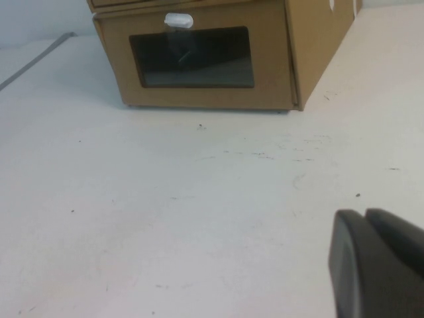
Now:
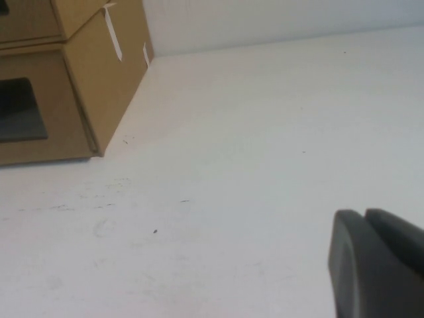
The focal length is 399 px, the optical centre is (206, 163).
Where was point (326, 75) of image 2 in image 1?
out of view
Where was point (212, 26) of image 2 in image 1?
out of view
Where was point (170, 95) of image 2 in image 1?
[380, 50]
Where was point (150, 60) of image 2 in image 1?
[358, 11]
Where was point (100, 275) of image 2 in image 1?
[298, 226]
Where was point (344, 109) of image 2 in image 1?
out of view
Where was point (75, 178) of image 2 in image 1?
[274, 129]
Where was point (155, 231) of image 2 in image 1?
[357, 195]
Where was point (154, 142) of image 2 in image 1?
[359, 101]
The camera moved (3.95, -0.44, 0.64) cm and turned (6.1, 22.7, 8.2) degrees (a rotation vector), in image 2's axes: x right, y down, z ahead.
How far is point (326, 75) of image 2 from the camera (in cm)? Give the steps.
Same point in image 1: out of view, so can't triangulate
Estimated depth ≈ 59.0 cm
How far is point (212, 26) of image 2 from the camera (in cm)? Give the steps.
Same point in image 1: out of view, so can't triangulate
Estimated depth ≈ 73.3 cm
